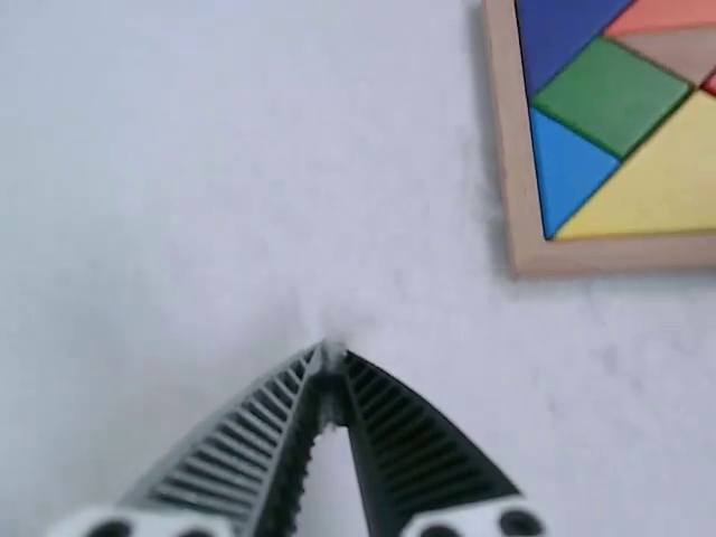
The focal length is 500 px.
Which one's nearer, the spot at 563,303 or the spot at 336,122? The spot at 563,303
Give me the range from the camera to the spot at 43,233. 19cm
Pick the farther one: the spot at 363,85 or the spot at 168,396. The spot at 363,85
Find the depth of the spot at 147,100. 21cm
